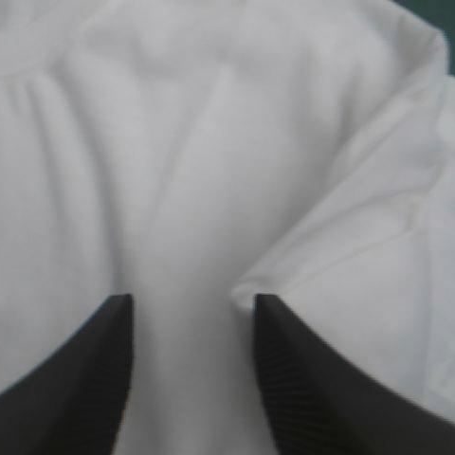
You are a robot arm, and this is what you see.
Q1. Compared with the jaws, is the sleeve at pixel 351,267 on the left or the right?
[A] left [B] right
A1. [B]

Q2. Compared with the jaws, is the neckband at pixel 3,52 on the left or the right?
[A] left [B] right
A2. [A]

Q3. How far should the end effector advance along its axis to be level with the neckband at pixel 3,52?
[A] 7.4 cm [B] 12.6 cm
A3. [B]

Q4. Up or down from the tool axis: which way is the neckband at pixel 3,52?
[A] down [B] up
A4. [B]

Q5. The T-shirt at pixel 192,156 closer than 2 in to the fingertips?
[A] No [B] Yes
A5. [A]

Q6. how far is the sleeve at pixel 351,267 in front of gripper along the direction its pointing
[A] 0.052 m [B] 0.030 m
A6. [A]

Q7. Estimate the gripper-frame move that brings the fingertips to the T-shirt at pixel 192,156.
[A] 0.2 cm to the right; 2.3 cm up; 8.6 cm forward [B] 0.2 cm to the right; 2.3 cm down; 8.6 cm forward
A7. [A]

